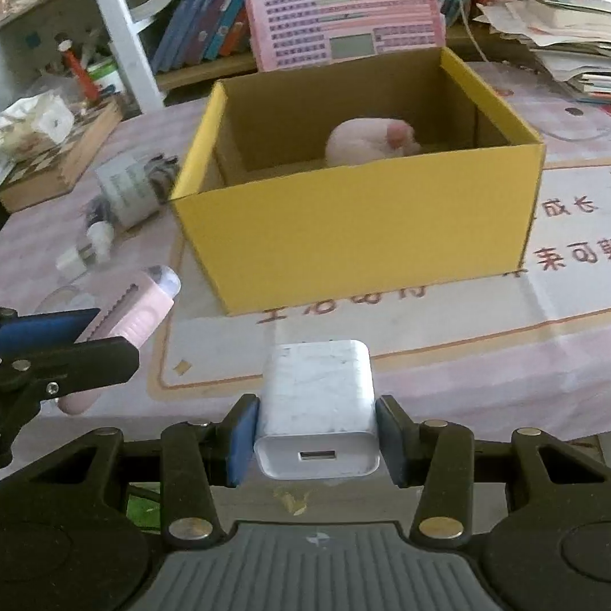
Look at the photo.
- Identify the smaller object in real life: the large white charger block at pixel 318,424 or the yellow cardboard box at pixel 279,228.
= large white charger block
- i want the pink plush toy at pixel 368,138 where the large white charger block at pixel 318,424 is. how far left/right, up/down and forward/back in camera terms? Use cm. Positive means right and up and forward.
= [-4.5, -17.7, -21.4]
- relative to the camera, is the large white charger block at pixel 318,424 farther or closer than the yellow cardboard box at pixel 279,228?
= closer
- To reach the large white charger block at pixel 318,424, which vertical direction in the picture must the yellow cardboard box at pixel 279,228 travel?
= down
